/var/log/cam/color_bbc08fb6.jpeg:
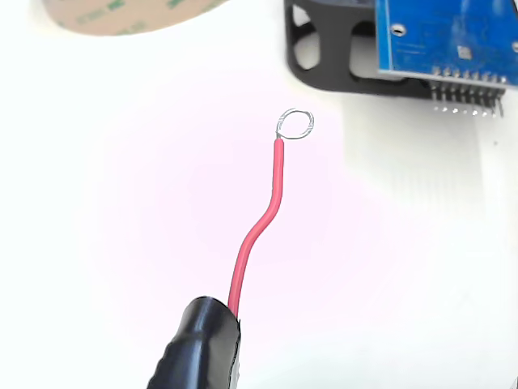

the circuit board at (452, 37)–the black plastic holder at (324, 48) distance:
8.6 centimetres
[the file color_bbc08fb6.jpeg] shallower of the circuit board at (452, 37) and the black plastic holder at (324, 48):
the circuit board
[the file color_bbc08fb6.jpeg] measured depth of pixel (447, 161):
32.9 centimetres
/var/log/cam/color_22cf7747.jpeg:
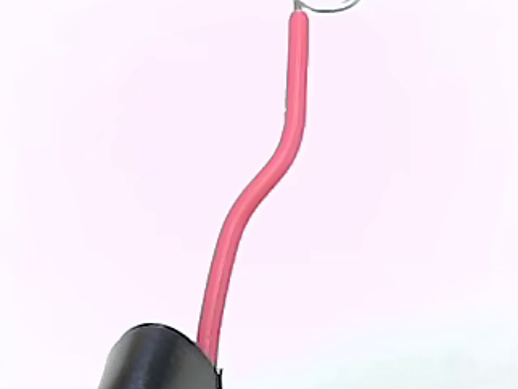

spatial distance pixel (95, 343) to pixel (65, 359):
0.8 centimetres
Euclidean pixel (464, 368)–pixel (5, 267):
10.7 centimetres
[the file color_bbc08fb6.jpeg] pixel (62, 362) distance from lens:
27.4 centimetres
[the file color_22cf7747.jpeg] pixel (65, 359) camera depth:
24.4 centimetres
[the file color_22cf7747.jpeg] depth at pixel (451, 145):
25.6 centimetres
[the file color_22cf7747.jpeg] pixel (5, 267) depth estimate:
25.4 centimetres
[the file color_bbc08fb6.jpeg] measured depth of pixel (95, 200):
32.8 centimetres
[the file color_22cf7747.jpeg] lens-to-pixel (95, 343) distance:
24.5 centimetres
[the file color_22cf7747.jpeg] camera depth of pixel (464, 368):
23.5 centimetres
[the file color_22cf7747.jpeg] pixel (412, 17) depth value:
27.0 centimetres
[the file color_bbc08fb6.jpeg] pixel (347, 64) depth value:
33.9 centimetres
